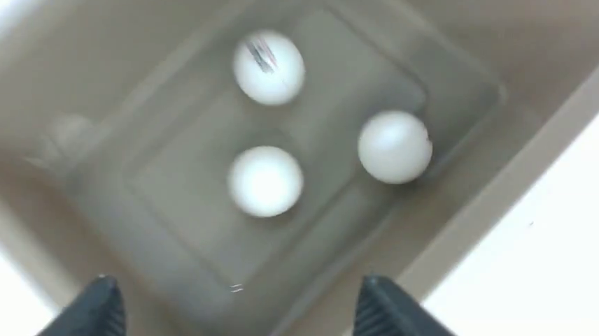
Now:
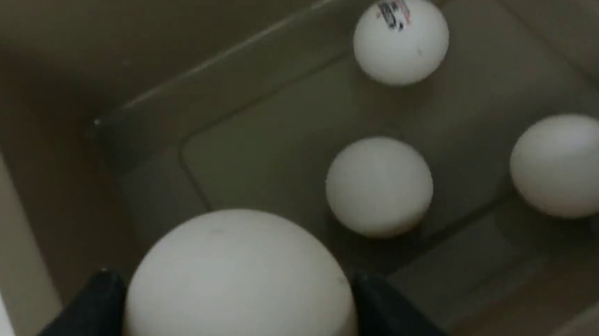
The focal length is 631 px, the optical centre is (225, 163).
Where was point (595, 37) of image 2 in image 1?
[402, 34]
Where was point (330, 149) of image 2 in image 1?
[235, 158]
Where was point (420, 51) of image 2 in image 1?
[285, 83]
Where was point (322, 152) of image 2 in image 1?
[229, 162]
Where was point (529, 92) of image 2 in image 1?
[364, 86]
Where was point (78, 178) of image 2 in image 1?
[59, 230]
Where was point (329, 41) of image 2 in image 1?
[215, 69]
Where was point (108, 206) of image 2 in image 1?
[82, 241]
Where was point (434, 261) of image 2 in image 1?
[321, 227]
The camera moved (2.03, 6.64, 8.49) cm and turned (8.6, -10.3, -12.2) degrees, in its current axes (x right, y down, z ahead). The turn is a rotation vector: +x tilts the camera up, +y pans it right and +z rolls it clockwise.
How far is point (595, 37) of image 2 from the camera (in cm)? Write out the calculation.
Match in image 1: (402, 34)
Lens distortion: small
Without the rotation = (402, 34) rotated by (-8.6, 10.3, 12.2) degrees = (543, 179)
Shift in y = 179 - 37 = 142 px
Pixels from centre = 179 - 163 = 16 px
Depth = (focal length * move down - pixels from centre * move ahead) / shift = (631 * 6.64 - 16 * 8.49) / 142 = (4189.84 - 135.84) / 142 = 4054 / 142 = 28.5 cm
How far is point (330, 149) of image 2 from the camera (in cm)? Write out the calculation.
Match in image 1: (235, 158)
Lens distortion: small
Without the rotation = (235, 158) rotated by (-8.6, 10.3, 12.2) degrees = (341, 268)
Shift in y = 268 - 149 = 119 px
Pixels from centre = 268 - 163 = 105 px
Depth = (focal length * move down - pixels from centre * move ahead) / shift = (631 * 6.64 - 105 * 8.49) / 119 = (4189.84 - 891.45) / 119 = 3298.39 / 119 = 27.7 cm
